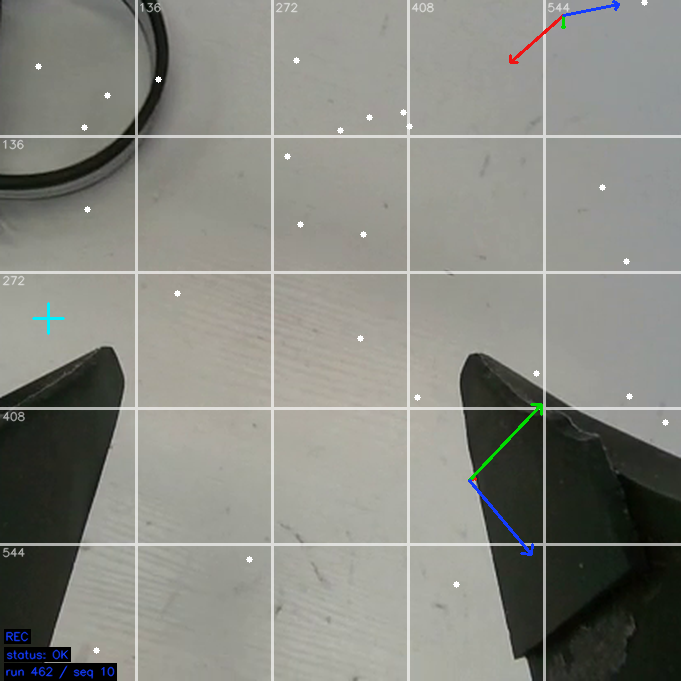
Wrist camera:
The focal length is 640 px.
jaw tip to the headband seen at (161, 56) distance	235 millimetres
